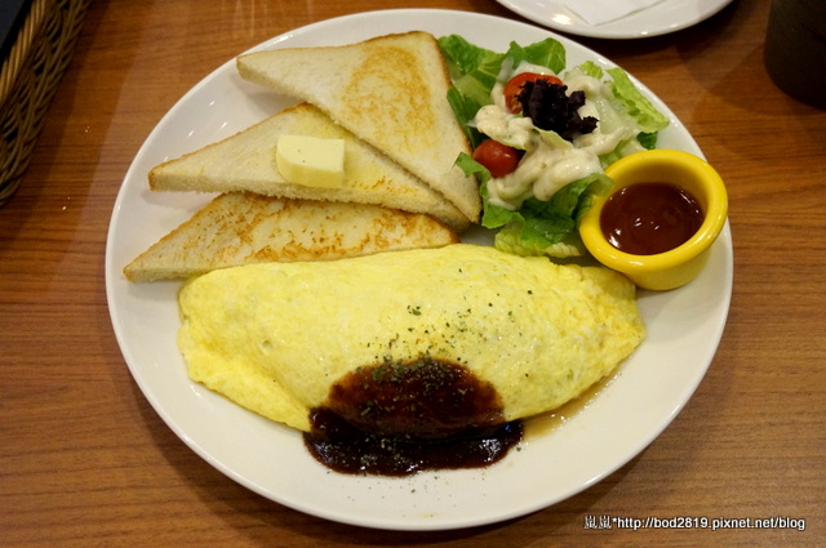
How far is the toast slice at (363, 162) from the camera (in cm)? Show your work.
Opposite edges: (148, 176), (468, 219)
True size ≈ 15.9 cm
Size in the image = sqrt((468 - 148)^2 + (219 - 176)^2) = 323 px
Focal length ≈ 920 px
Distance = focal length * true size / size in the image = 920 * 15.9 / 323 = 45.3 cm
